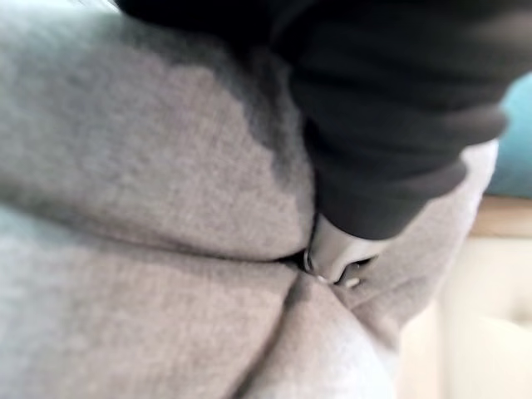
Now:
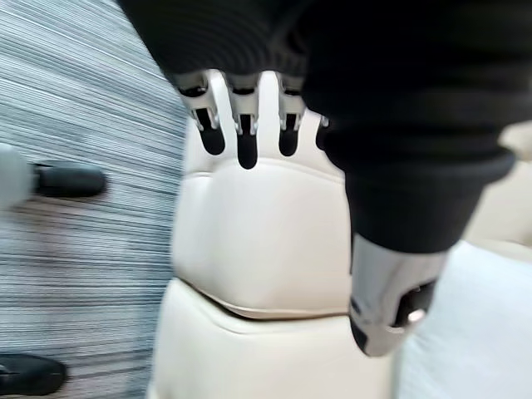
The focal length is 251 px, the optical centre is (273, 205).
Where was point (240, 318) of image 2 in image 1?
out of view
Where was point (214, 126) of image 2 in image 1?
moved
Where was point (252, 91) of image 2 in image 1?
moved
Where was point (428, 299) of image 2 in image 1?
on the gripper
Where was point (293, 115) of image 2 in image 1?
moved
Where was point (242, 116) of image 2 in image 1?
moved
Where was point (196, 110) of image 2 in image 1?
moved
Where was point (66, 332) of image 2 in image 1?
out of view
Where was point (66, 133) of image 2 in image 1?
out of view
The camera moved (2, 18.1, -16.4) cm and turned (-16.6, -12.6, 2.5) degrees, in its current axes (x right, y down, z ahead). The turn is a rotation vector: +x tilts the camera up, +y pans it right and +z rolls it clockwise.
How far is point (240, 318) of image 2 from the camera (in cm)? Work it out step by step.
In image 1: out of view, so can't triangulate
Depth: about 29.7 cm
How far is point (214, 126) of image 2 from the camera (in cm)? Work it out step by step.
In image 1: it moved, so can't triangulate
Depth: about 15.1 cm
